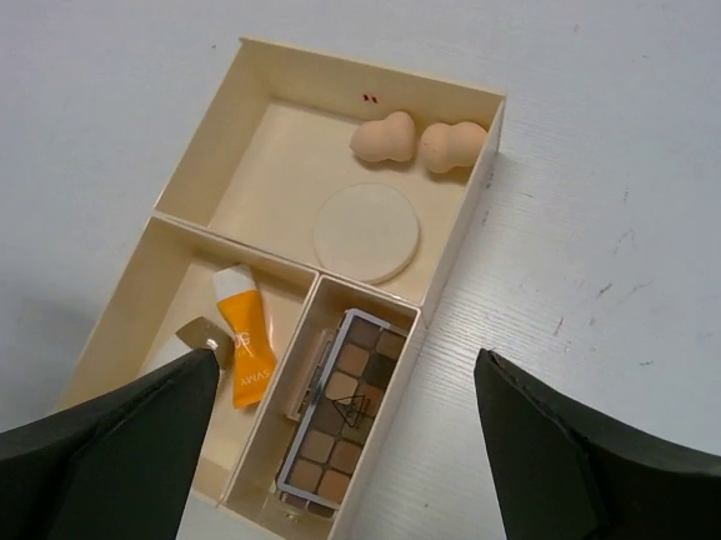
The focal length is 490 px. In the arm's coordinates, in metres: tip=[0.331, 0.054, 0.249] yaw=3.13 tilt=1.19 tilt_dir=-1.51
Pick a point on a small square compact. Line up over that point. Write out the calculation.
Small square compact: at (354, 375)
Where the gripper would land: (416, 418)
Gap right in the image ≈ -0.037 m
Gap up in the image ≈ 0.026 m
Image right, in the arm's axes = (cos(yaw), sin(yaw)) = (cos(3.13), sin(3.13)) = (-1.000, 0.012)
Image up, in the arm's axes = (-sin(yaw), cos(yaw)) = (-0.012, -1.000)
Move = gap right · image right + gap up · image up = -0.037 · (-1.000, 0.012) + 0.026 · (-0.012, -1.000) = (0.037, -0.026) m
Goal = tip + move = (0.331, 0.054) + (0.037, -0.026) = (0.368, 0.028) m
Distance to move = √(0.037² + (-0.026)²) = 0.045 m
Lined up before the move (within 0.02 m)? 0.045 ≥ 0.02, so no
